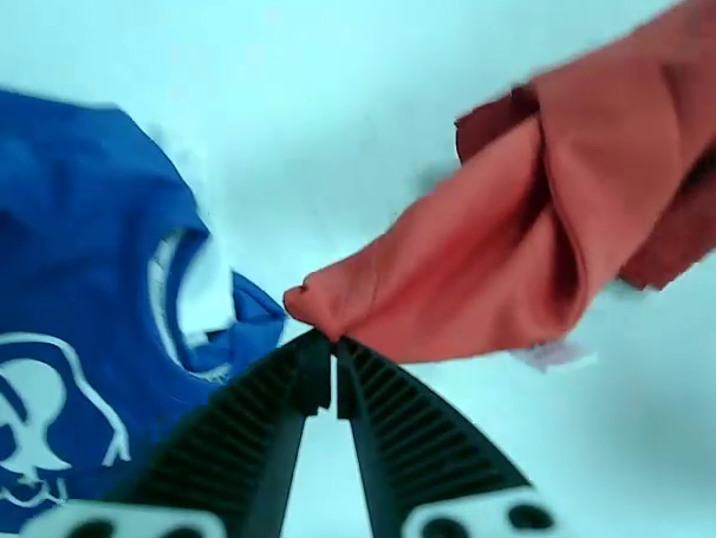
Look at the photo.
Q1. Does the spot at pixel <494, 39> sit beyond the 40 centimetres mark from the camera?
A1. Nope.

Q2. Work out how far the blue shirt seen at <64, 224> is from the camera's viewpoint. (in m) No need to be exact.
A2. 0.26

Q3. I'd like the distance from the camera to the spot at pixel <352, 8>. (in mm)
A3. 279

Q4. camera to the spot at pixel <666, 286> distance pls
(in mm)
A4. 266

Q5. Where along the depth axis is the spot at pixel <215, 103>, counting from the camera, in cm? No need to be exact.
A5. 29

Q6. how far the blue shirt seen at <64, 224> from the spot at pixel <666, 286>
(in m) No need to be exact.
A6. 0.30

